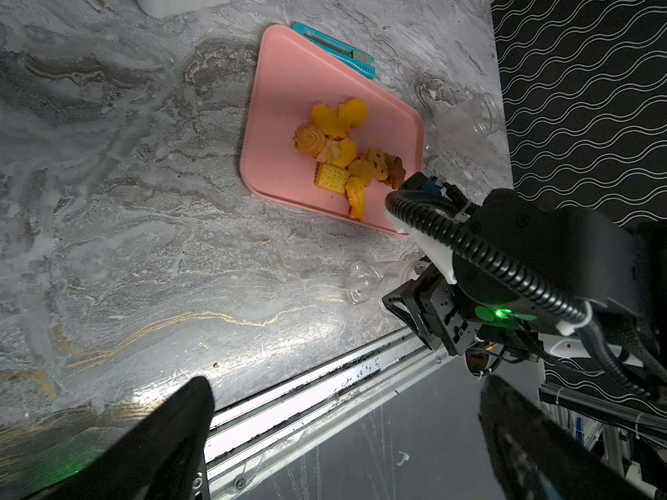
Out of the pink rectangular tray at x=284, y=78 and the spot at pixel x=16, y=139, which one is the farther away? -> the pink rectangular tray at x=284, y=78
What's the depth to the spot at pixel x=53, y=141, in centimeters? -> roughly 25.3 centimeters
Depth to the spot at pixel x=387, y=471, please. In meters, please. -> roughly 0.431 meters
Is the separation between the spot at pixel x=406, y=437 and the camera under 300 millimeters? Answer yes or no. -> no
